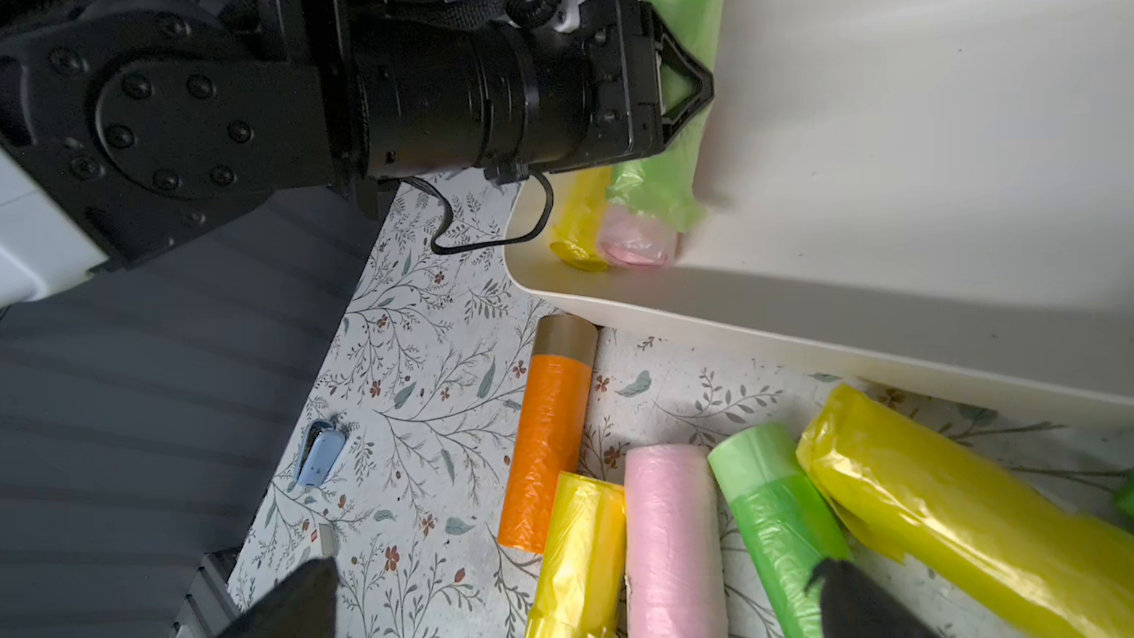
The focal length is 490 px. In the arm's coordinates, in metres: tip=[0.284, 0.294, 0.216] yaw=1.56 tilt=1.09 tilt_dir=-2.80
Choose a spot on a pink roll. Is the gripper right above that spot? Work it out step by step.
Pink roll: pixel (678, 622)
Where the gripper would land: (788, 603)
Offset right in the picture: about -0.050 m
Offset up in the picture: about -0.008 m
Picture right, in the arm's axes = (cos(yaw), sin(yaw)) = (cos(1.56), sin(1.56)) = (0.011, 1.000)
Picture up, in the arm's axes = (-sin(yaw), cos(yaw)) = (-1.000, 0.011)
Move = offset right * picture right + offset up * picture up = -0.050 * (0.011, 1.000) + (-0.008) * (-1.000, 0.011) = (0.007, -0.050) m
Goal = tip + move = (0.284, 0.294) + (0.007, -0.050) = (0.291, 0.244) m
Length of the move = sqrt(0.007^2 + (-0.050)^2) = 0.050 m
Lined up (within 0.02 m)? 0.050 >= 0.02, so no
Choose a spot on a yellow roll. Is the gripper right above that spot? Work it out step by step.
Yellow roll: pixel (1035, 547)
Where the gripper would land: (788, 603)
Offset right in the picture: about 0.091 m
Offset up in the picture: about 0.016 m
Picture right, in the arm's axes = (cos(yaw), sin(yaw)) = (cos(1.56), sin(1.56)) = (0.011, 1.000)
Picture up, in the arm's axes = (-sin(yaw), cos(yaw)) = (-1.000, 0.011)
Move = offset right * picture right + offset up * picture up = 0.091 * (0.011, 1.000) + 0.016 * (-1.000, 0.011) = (-0.015, 0.091) m
Goal = tip + move = (0.284, 0.294) + (-0.015, 0.091) = (0.269, 0.385) m
Length of the move = sqrt((-0.015)^2 + 0.091^2) = 0.092 m
Lined up (within 0.02 m)? 0.092 >= 0.02, so no
